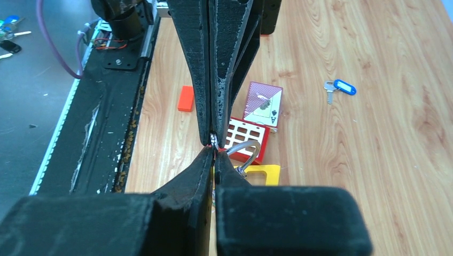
Q: If the small orange block located at (186,98) shifted slightly left in the frame, would the horizontal distance between the small orange block located at (186,98) and the blue key located at (342,85) shrink?
(1) no
(2) yes
A: 1
Q: If the blue key located at (342,85) and the small orange block located at (186,98) were packed into a tray keeping their left-to-right order from the photo, which end would the small orange block located at (186,98) go in, left or right?
(1) right
(2) left
A: 2
